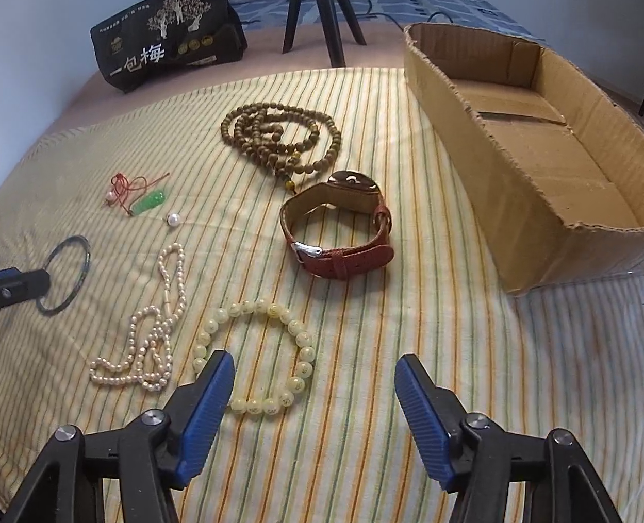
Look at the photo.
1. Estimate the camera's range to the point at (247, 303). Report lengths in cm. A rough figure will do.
About 16 centimetres from the camera.
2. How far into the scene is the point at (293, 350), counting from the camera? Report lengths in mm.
146 millimetres, roughly.
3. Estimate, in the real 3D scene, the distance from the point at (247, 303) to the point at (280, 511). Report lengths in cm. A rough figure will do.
Just about 10 centimetres.
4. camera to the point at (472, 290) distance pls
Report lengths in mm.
Approximately 152 millimetres.
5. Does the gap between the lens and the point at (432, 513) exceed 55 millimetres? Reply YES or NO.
YES
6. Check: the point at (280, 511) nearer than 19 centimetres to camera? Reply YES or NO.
YES
